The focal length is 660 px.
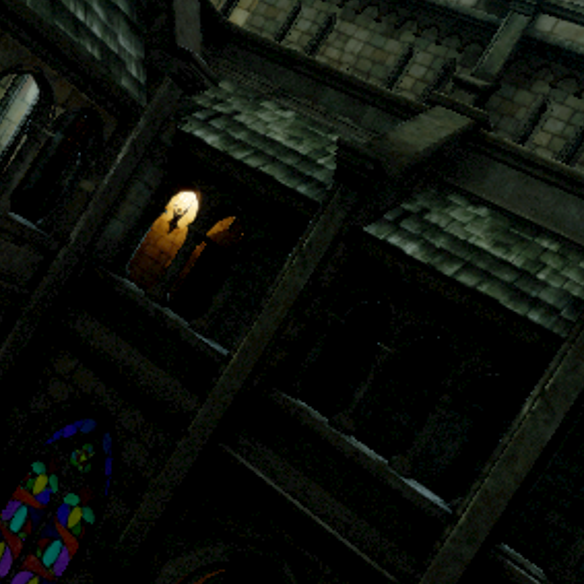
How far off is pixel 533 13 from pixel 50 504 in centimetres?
1230

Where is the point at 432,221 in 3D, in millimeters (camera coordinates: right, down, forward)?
(1924, -895, 8892)

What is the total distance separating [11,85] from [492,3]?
11.7m

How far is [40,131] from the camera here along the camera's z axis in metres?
9.29

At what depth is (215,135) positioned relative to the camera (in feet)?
33.4

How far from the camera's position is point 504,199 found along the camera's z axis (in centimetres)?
934

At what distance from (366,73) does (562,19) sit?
13.3 ft

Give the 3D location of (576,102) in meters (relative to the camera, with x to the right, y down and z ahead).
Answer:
(5.47, -3.54, 12.64)

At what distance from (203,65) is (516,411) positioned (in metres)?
6.45

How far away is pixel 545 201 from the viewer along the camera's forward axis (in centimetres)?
910

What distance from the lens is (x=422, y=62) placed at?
47.0 feet

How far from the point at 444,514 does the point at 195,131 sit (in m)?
6.55

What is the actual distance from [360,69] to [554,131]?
14.8 ft

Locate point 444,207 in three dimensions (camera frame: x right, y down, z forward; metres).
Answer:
(2.15, -1.12, 9.18)

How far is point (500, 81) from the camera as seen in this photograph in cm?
1343

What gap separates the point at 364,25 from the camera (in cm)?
1524

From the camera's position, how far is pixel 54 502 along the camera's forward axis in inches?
378

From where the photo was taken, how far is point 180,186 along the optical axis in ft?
34.4
